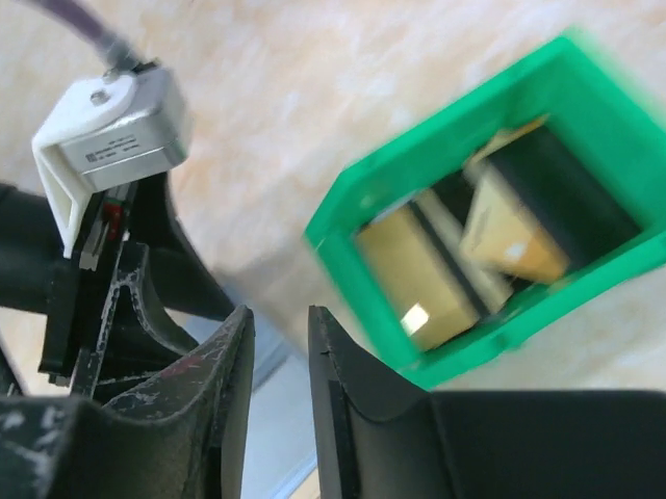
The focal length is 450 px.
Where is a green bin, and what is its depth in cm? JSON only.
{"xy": [556, 83], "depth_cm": 26.3}
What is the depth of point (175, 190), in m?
0.36
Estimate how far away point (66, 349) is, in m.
0.21
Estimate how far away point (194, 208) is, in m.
0.35
